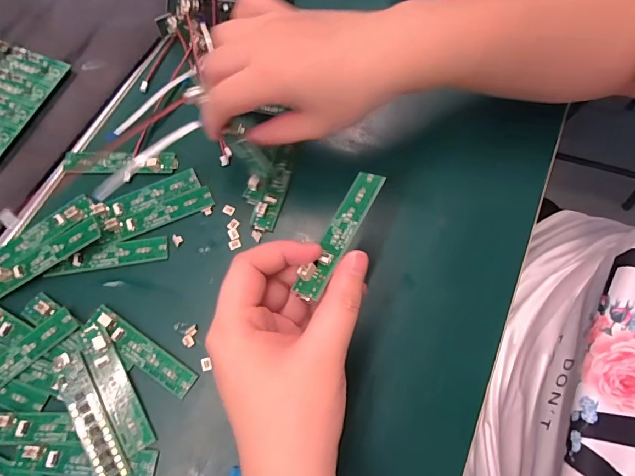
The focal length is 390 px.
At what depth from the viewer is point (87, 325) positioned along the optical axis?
0.267 m

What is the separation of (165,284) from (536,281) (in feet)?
0.997

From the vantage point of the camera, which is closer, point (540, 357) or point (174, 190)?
point (540, 357)

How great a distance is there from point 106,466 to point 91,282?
0.386 ft

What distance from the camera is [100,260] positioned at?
285 mm

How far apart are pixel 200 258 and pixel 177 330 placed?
0.172ft

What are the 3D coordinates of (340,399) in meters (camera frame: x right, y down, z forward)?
(0.011, 0.072, 0.175)

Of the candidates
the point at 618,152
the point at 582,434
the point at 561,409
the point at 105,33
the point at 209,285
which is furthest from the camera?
the point at 618,152

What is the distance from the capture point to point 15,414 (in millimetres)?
249

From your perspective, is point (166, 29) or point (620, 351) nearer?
point (620, 351)

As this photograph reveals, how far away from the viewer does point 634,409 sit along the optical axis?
0.176m

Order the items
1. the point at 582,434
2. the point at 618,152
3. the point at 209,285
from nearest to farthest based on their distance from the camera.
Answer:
the point at 582,434, the point at 209,285, the point at 618,152

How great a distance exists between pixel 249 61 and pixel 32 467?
0.893 feet

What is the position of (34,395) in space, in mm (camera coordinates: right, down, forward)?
(-176, 99, 254)

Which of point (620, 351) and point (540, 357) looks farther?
point (540, 357)

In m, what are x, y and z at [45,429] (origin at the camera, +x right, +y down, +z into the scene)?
(-0.165, 0.117, 0.248)

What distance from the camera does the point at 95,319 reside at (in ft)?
0.875

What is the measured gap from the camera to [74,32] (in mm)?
351

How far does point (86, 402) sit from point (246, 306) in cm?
14.5

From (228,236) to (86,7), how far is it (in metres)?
0.257

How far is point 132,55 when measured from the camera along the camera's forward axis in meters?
0.343

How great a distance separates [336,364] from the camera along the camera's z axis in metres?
0.176

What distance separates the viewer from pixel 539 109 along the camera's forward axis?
299mm
